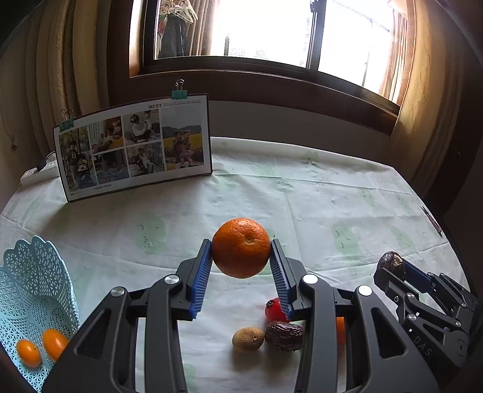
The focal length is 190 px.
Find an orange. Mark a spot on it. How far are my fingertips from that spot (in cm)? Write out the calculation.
Where the fingertips would meet: pixel (239, 246), depth ≈ 13.1 cm
Orange: pixel (240, 247), depth ≈ 10.5 cm
Forward = object depth - fingertip depth = 10.5 - 13.1 = -2.6 cm
Right of the fingertips ≈ 0.1 cm
Down from the fingertips ≈ -0.6 cm
Straight-line distance = sqrt(forward^2 + right^2 + down^2) = sqrt((-2.6)^2 + 0.1^2 + (-0.6)^2) = 2.7 cm
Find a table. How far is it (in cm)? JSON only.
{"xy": [302, 196], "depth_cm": 30.2}
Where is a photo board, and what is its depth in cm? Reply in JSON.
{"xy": [134, 147], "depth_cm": 26.0}
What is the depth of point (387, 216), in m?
0.284
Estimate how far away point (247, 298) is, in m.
0.171
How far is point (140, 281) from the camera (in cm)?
16.8
